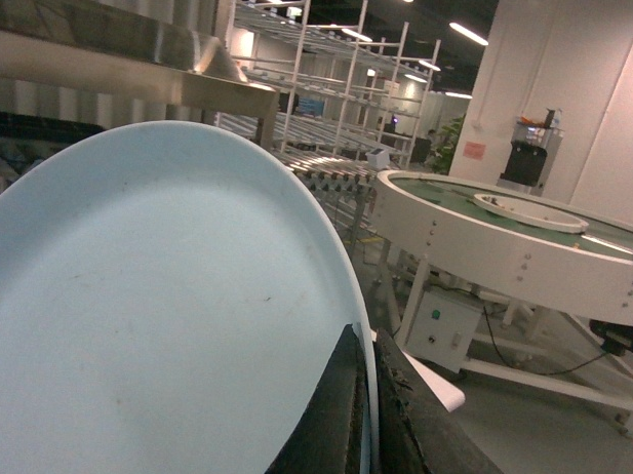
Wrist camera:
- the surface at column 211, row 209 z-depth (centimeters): 13.9
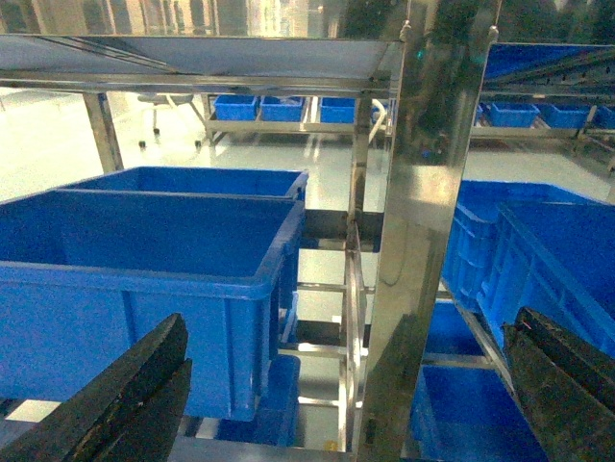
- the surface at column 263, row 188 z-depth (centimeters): 102.1
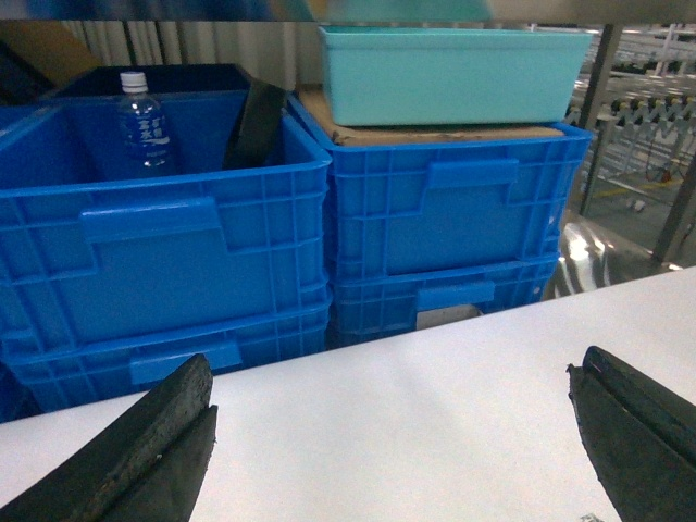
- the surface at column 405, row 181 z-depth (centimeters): 47.2
